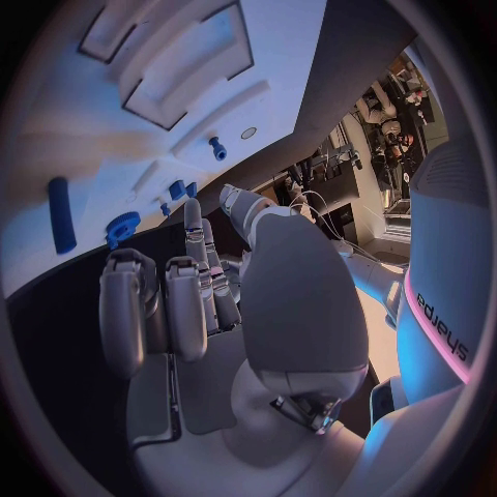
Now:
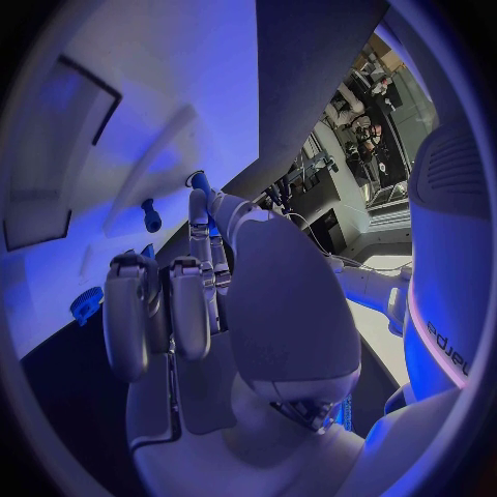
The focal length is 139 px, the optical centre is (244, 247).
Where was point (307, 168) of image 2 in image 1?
[330, 157]
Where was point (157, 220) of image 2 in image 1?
[224, 151]
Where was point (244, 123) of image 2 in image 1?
[292, 102]
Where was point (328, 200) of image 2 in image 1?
[347, 194]
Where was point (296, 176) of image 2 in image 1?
[319, 163]
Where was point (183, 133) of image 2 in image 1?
[257, 96]
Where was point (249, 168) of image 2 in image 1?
[283, 139]
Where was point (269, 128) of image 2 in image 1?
[307, 110]
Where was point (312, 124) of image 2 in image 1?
[341, 115]
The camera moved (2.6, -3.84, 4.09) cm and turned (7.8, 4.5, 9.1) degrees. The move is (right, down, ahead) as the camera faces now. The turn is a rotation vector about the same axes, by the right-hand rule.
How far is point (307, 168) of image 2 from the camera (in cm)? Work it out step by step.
In image 1: (330, 157)
Lens distortion: too large to triangulate
Depth: about 126.6 cm
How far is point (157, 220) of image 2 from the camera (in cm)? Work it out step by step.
In image 1: (224, 151)
Lens distortion: too large to triangulate
Depth: about 9.6 cm
